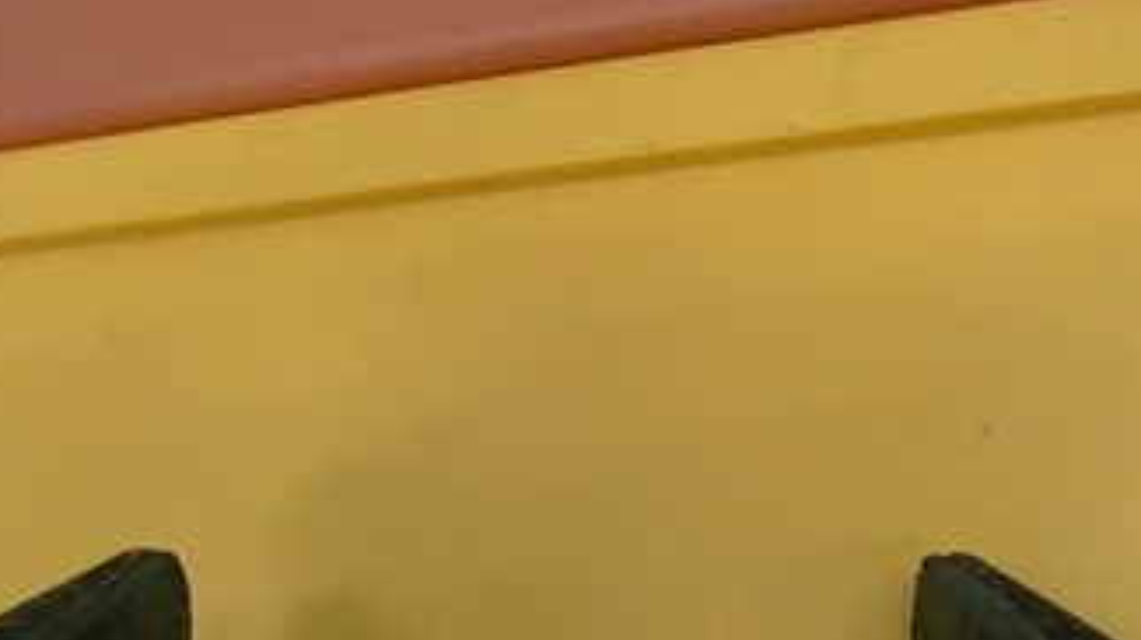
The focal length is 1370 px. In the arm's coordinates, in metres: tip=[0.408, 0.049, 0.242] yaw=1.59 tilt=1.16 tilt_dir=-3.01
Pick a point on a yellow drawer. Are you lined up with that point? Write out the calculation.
Yellow drawer: at (558, 407)
Going straight down, the gripper lands at: (586, 604)
Error right in the picture ≈ -0.004 m
Error up in the picture ≈ 0.025 m
Picture right, in the arm's axes = (cos(yaw), sin(yaw)) = (cos(1.59), sin(1.59)) = (-0.019, 1.000)
Picture up, in the arm's axes = (-sin(yaw), cos(yaw)) = (-1.000, -0.019)
Move = error right × picture right + error up × picture up = -0.004 × (-0.019, 1.000) + 0.025 × (-1.000, -0.019) = (-0.025, -0.004) m
Goal = tip + move = (0.408, 0.049) + (-0.025, -0.004) = (0.383, 0.045) m
Length of the move = √((-0.025)² + (-0.004)²) = 0.025 m
Lined up (within 0.02 m)? 0.025 ≥ 0.02, so no
